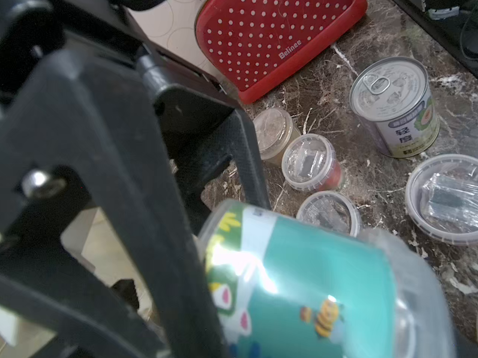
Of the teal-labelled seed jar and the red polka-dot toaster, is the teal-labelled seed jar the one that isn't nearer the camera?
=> no
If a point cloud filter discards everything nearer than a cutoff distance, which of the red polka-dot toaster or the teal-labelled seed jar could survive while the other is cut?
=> the red polka-dot toaster
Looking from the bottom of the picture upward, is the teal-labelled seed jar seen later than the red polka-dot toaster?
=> no
